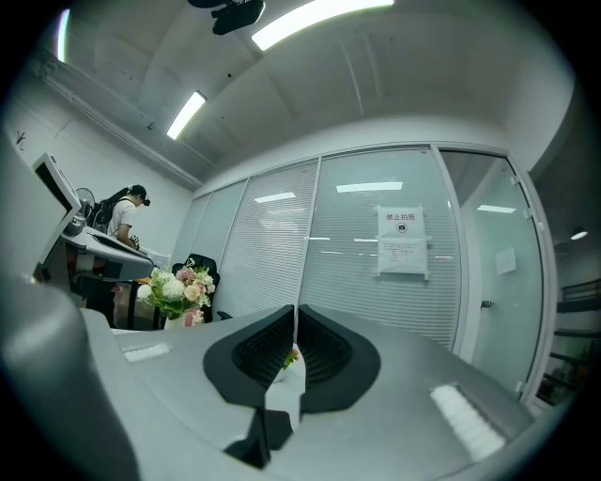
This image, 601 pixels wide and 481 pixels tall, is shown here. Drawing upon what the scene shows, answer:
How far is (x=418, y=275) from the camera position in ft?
2.254

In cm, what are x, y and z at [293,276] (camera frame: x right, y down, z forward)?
(-4.1, 29.7, 106.1)

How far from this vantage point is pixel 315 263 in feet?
3.342

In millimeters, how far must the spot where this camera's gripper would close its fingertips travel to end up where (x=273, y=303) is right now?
1086

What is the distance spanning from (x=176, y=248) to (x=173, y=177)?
1801 millimetres

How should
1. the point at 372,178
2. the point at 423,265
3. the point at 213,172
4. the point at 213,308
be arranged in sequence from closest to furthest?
1. the point at 423,265
2. the point at 372,178
3. the point at 213,308
4. the point at 213,172

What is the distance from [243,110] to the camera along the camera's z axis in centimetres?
189.2

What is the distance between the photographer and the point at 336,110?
1539 mm

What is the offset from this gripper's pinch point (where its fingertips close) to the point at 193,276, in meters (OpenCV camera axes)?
(-0.303, 0.062, 0.251)

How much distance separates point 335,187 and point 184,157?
3986mm

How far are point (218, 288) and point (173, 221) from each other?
98.78 inches

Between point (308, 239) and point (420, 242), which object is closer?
point (420, 242)

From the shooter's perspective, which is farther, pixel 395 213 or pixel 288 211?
pixel 288 211

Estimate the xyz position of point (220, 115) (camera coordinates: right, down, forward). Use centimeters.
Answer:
(-148.2, -231.8, 197.5)

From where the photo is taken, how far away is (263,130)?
2228 mm

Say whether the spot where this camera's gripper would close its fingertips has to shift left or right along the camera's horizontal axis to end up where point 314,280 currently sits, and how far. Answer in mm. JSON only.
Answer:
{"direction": "right", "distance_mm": 116}

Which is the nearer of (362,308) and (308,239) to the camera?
(362,308)

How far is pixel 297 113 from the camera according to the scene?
1822 millimetres

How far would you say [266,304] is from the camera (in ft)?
3.578

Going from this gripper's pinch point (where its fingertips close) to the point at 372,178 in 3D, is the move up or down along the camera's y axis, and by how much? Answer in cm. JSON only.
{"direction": "up", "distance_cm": 53.3}

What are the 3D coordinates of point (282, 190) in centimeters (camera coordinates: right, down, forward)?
(-17.6, -50.5, 146.1)

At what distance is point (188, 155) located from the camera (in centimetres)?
273.4

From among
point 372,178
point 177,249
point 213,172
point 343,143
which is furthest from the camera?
point 213,172

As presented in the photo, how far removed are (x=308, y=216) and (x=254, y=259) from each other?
645 millimetres

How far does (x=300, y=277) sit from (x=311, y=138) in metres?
1.609

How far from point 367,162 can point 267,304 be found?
1479 mm

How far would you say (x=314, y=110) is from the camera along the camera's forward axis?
1727 millimetres
